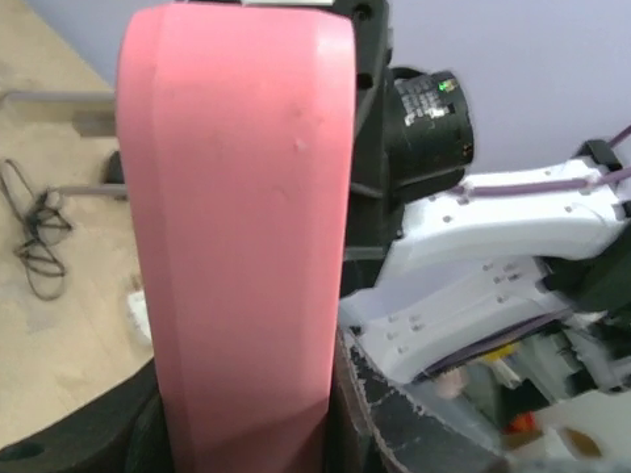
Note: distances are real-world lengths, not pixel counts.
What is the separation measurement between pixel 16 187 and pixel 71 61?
24.4 cm

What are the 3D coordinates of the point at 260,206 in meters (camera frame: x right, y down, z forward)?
(-0.008, -0.004, 0.078)

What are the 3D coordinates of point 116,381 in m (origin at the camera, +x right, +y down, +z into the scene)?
(-0.184, 0.134, 0.513)

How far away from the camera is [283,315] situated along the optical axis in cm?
8.9

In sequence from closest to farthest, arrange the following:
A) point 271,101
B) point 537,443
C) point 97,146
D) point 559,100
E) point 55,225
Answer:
point 271,101, point 55,225, point 97,146, point 559,100, point 537,443

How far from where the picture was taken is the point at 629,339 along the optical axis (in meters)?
0.73

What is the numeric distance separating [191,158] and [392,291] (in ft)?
2.85

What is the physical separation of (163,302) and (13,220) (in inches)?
19.67

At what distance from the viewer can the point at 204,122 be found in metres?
0.07

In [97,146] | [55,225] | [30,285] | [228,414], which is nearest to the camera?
[228,414]

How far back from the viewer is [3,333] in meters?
0.45

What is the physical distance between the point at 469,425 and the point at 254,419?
1.04 metres

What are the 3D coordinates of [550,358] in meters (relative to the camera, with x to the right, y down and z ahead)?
(0.585, 0.304, 1.426)

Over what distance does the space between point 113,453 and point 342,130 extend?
0.05 m

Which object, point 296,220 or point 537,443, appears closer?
point 296,220

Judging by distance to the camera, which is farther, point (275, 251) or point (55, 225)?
point (55, 225)

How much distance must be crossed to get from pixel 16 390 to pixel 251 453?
407 millimetres

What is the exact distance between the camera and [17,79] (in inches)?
24.15

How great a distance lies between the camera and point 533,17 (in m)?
0.67

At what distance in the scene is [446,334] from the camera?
1.753ft

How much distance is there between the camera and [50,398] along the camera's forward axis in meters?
0.45

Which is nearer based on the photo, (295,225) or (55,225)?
(295,225)

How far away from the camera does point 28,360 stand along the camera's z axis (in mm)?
456
